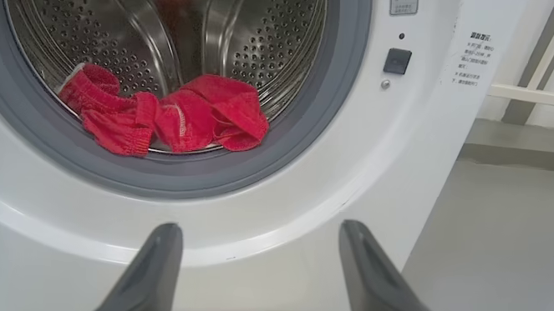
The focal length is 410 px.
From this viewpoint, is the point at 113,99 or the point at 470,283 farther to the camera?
the point at 470,283

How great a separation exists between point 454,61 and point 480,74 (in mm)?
34

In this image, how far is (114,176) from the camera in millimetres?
397

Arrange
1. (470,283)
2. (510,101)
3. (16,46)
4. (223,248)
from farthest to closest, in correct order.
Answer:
(510,101)
(470,283)
(223,248)
(16,46)

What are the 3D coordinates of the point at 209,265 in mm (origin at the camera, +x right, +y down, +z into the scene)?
(-76, 125, 449)

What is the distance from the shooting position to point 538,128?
5.301ft

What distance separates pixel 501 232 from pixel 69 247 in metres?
1.003

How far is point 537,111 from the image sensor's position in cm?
160.5

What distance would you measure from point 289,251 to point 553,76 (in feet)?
4.940

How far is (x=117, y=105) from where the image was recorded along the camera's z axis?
1.443 feet

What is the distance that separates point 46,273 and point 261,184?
0.815 ft

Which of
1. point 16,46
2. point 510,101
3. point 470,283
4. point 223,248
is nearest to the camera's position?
point 16,46

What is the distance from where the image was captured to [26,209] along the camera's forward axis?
1.277ft

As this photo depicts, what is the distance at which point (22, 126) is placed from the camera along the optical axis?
0.350 m

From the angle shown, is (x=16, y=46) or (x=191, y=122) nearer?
(x=16, y=46)

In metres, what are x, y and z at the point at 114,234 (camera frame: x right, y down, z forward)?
(-0.174, 0.086, 0.424)

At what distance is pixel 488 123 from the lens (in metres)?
1.563

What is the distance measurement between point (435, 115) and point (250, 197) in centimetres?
20.4

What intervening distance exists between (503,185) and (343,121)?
3.518 feet

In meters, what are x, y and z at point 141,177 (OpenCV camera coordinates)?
(-0.137, 0.023, 0.404)

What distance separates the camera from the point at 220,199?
431 mm

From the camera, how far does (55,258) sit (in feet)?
1.330
